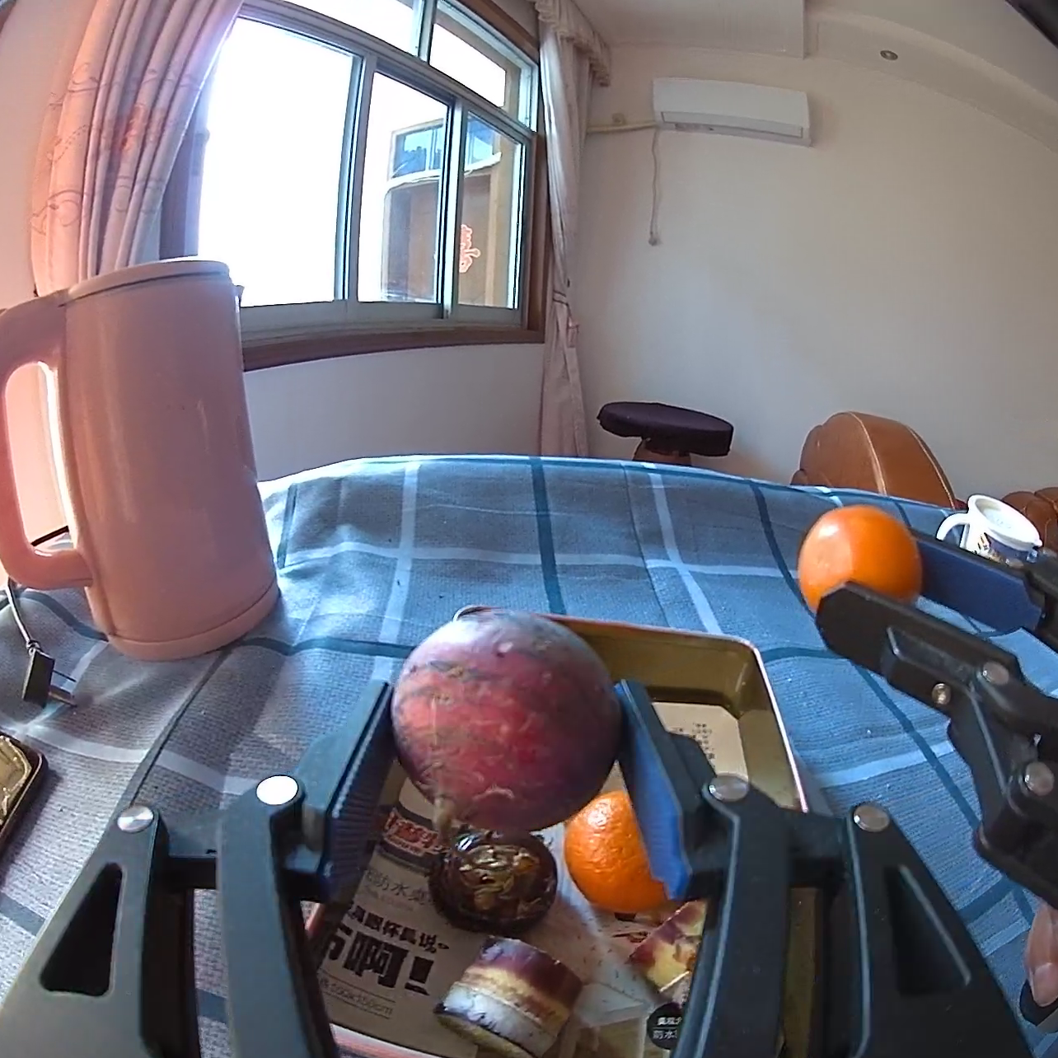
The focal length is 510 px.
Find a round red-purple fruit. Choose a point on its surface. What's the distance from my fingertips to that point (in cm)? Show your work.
Where the fingertips would meet: pixel (501, 695), depth ≈ 13.1 cm
Round red-purple fruit: pixel (506, 708), depth ≈ 9.1 cm
Ahead = object depth - fingertip depth = 9.1 - 13.1 = -4.0 cm
Right of the fingertips ≈ 0.1 cm
Down from the fingertips ≈ -0.8 cm
Straight-line distance = sqrt(ahead^2 + right^2 + down^2) = sqrt((-4.0)^2 + 0.1^2 + (-0.8)^2) = 4.1 cm
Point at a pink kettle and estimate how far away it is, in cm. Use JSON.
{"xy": [139, 351], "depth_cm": 19.8}
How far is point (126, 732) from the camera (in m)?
0.200
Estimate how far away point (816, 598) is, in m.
0.111
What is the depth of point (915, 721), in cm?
22.8
